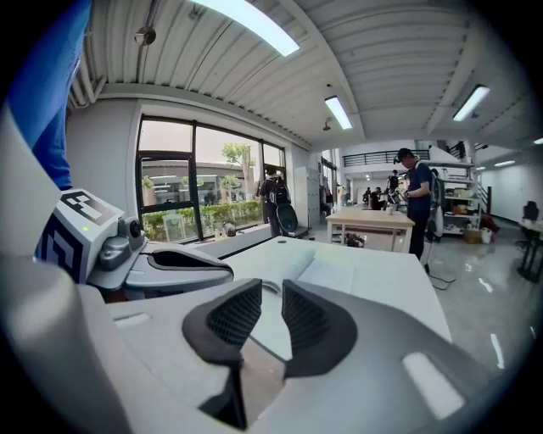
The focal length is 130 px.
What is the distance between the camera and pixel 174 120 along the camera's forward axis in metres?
1.552

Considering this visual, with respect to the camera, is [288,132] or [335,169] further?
[335,169]

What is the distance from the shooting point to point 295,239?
2.697 ft

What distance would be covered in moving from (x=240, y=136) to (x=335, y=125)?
250.2 cm

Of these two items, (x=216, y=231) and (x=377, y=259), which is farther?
(x=216, y=231)

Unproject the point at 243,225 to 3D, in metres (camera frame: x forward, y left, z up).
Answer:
(2.907, 0.696, -0.191)

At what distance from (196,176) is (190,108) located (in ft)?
3.797

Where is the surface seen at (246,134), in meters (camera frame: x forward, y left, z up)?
(2.698, 0.634, 1.963)

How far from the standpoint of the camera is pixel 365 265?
1.415 ft

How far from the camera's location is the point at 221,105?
5.735 ft

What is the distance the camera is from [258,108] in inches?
82.92

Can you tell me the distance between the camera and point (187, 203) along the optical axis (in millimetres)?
1910

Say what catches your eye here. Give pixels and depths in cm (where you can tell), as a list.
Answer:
- table (399,289)
- open book (339,272): 42.1 cm

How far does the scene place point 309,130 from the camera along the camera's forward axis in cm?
313.3

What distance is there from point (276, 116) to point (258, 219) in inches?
99.34

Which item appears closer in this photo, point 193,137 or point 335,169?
point 193,137

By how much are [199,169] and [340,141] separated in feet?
13.726

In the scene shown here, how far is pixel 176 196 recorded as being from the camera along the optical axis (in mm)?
1805
